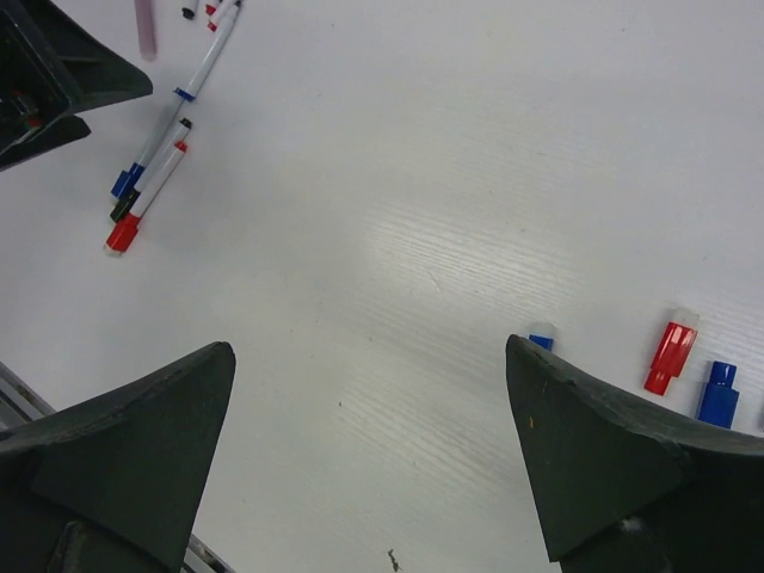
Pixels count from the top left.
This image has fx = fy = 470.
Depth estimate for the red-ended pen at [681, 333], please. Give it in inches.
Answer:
8.2 in
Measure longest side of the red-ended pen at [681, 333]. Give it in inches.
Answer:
1.6 in
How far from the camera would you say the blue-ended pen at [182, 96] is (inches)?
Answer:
14.9 in
